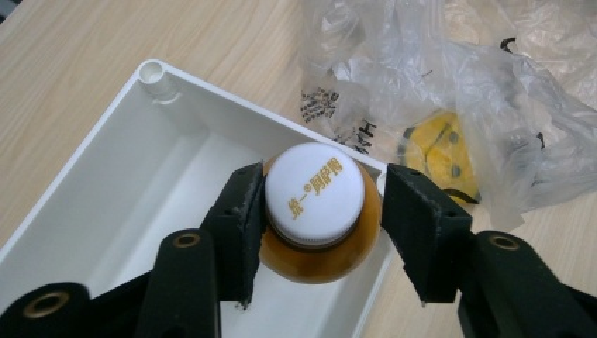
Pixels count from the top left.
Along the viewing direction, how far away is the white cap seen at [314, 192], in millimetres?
It's roughly 88 mm from the lens.
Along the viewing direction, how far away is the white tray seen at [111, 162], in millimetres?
It's roughly 213 mm from the lens.
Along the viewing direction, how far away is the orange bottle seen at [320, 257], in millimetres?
It's roughly 98 mm from the lens.
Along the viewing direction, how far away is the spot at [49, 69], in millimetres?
It's roughly 302 mm from the lens.
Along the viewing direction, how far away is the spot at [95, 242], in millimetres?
It's roughly 230 mm from the lens.
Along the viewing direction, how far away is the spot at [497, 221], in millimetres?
It's roughly 209 mm from the lens.
